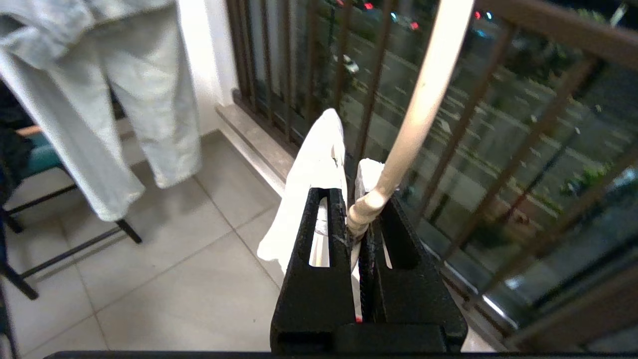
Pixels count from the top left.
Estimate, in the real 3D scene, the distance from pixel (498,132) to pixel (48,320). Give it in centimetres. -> approximately 171.9cm
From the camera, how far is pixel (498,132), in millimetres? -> approximately 639mm
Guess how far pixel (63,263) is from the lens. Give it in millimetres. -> approximately 1445mm
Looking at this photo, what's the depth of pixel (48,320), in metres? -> approximately 1.286m
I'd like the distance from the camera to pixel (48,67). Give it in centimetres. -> approximately 70.4cm
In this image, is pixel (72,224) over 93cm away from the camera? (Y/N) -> Y
